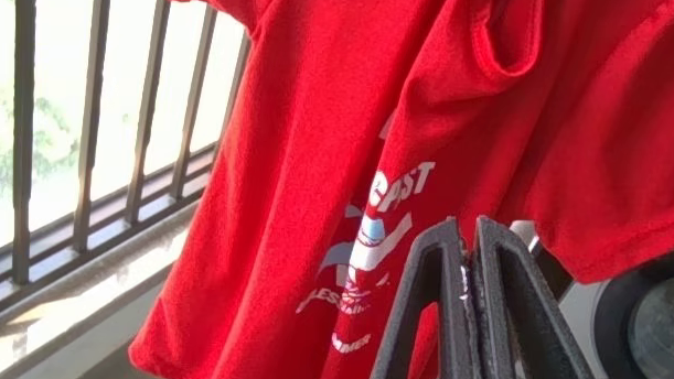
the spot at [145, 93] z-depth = 1.27 metres
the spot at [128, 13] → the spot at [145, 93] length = 0.14 metres
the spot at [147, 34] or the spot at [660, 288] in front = the spot at [147, 34]
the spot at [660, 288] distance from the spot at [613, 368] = 0.20 metres
